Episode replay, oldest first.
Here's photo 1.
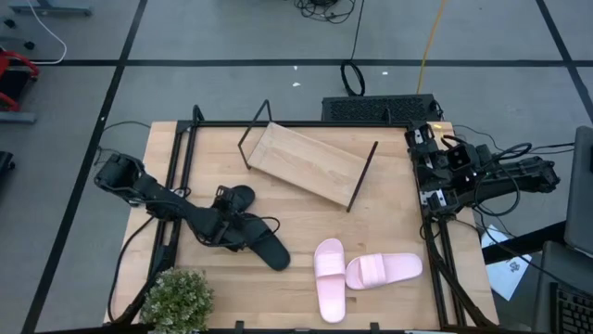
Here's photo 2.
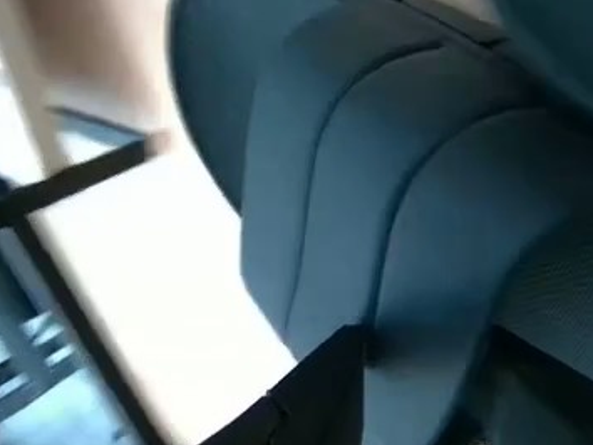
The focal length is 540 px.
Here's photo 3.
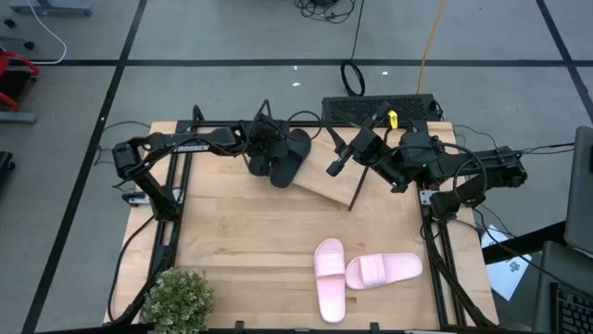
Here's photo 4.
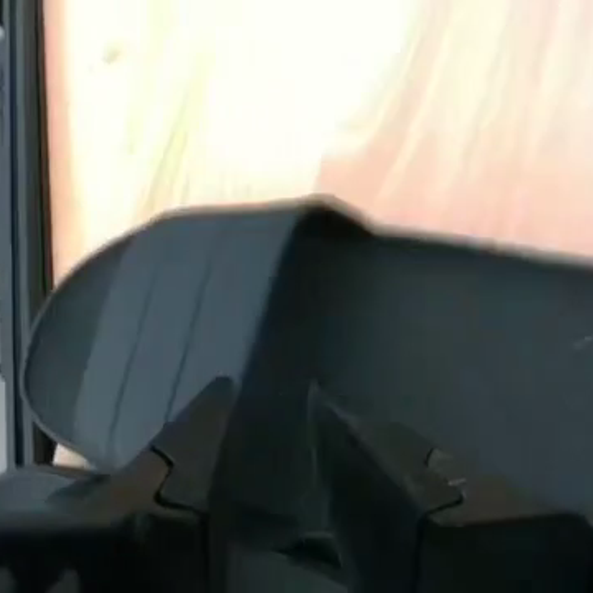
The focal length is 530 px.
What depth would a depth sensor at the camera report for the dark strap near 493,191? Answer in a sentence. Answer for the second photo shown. Its depth is about 3.6 inches.
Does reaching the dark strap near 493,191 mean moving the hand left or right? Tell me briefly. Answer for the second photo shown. Right, judging by the image.
